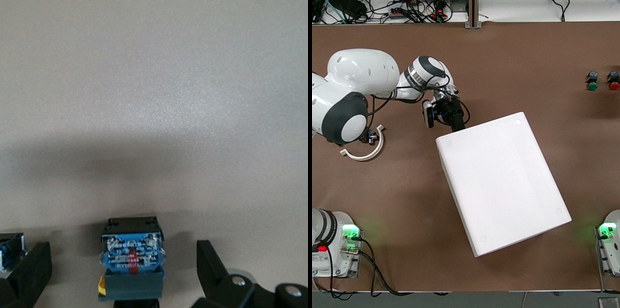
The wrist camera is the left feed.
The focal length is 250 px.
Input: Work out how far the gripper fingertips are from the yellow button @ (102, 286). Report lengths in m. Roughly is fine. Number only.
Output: 0.03
